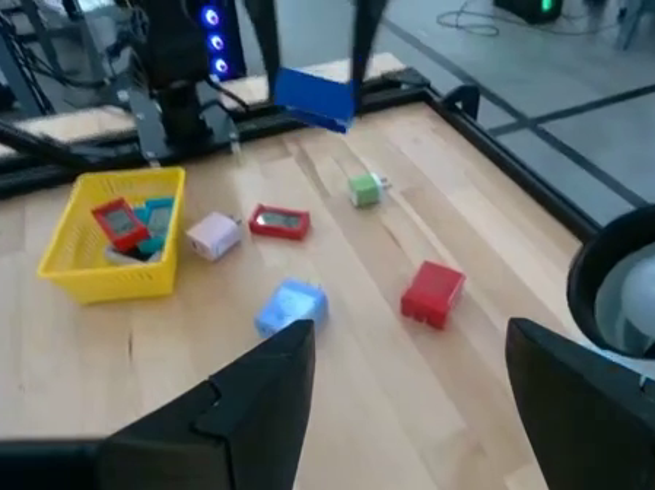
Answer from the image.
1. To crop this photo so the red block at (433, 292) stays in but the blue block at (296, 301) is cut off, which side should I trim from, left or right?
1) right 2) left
2
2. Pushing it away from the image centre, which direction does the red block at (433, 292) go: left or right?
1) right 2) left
1
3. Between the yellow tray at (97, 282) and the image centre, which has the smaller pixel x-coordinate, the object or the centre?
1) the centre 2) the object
2
